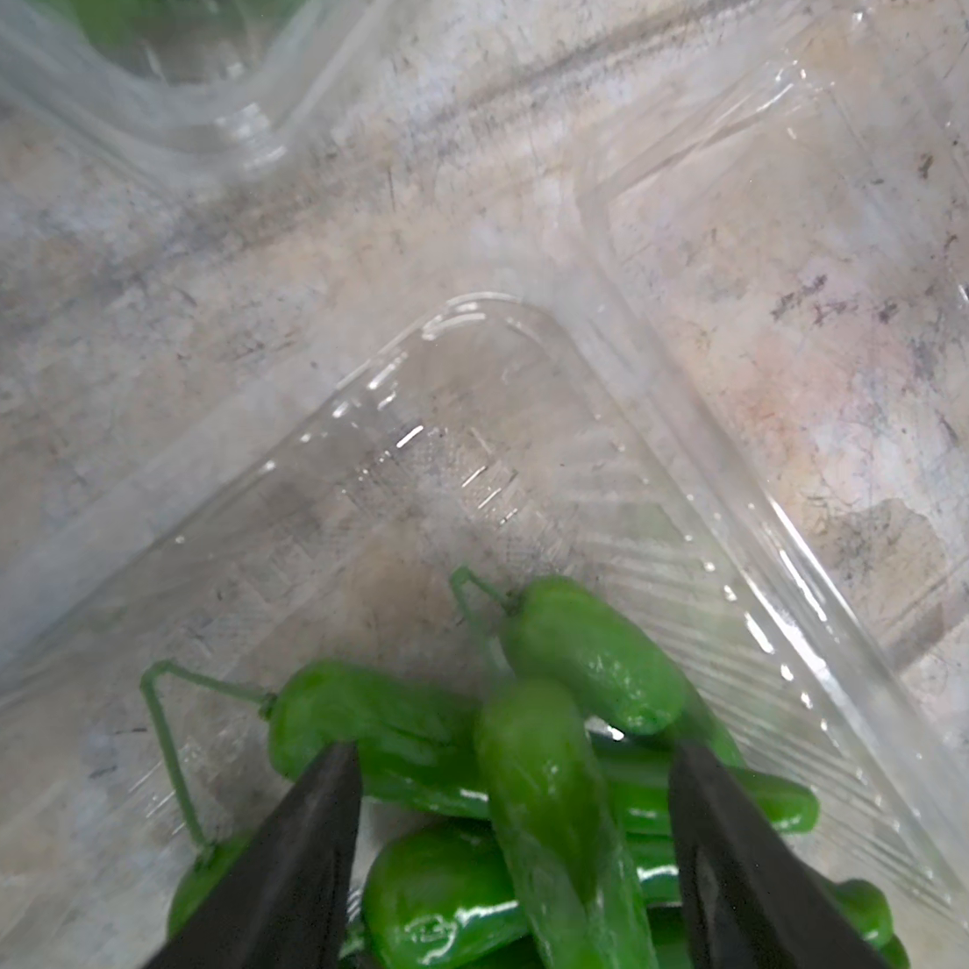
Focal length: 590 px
[request] Is the small green pepper at (553,822) less than 1.9 centimeters from the gripper's fingertips?
[reply] yes
